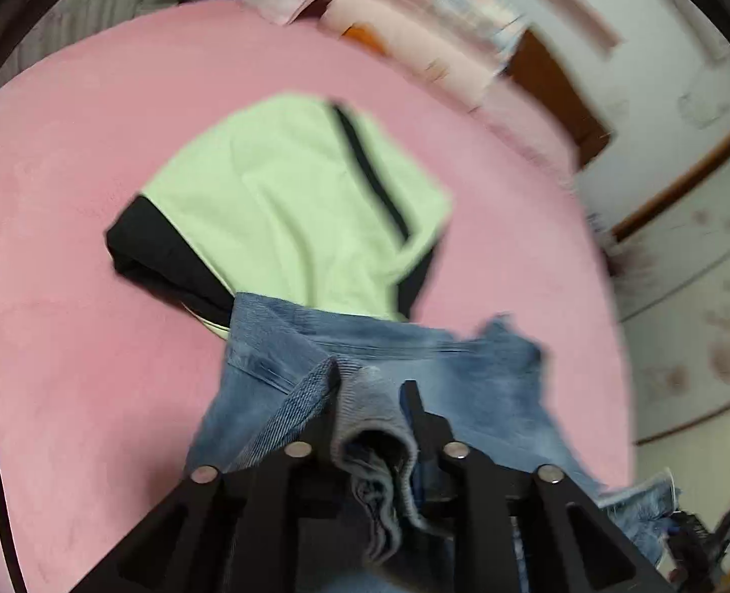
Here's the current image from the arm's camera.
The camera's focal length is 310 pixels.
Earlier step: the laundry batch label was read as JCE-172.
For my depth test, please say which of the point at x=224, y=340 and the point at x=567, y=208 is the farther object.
The point at x=567, y=208.
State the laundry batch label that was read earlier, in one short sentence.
The laundry batch label was JCE-172.
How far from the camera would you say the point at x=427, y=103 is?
About 76.6 cm.
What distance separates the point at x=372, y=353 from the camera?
About 24.7 cm.
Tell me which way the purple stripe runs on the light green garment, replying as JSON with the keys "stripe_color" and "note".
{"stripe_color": "black", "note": "The stripe on the light green garment is black, not purple; it runs diagonally down toward the right."}
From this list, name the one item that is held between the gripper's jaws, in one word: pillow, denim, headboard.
Denim
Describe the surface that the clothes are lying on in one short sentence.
The clothes are on a wide, flat pink surface that looks like a bed.
